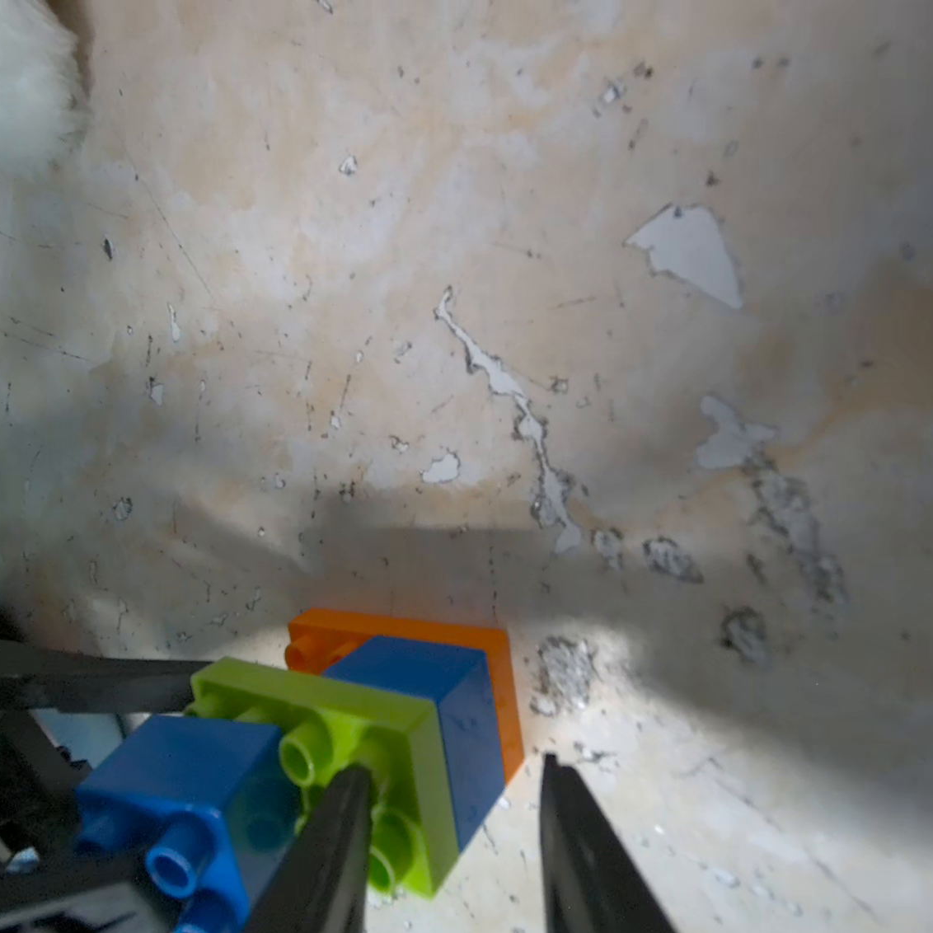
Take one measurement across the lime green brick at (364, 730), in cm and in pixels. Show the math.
Actual size ≈ 2.5 cm
Opposite edges: (303, 796), (399, 694)
Size in the image = √((399 − 303)² + (796 − 694)²) = 140 px
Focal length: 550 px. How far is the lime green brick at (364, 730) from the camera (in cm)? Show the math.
Depth = focal length × actual size / size in the image = 550 × 2.5 / 140 = 9.8 cm
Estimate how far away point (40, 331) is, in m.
0.21
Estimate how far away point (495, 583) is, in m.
0.12
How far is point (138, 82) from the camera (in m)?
0.15
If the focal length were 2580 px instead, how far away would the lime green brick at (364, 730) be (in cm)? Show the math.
Depth = focal length × actual size / size in the image = 2580 × 2.5 / 140 = 46.1 cm
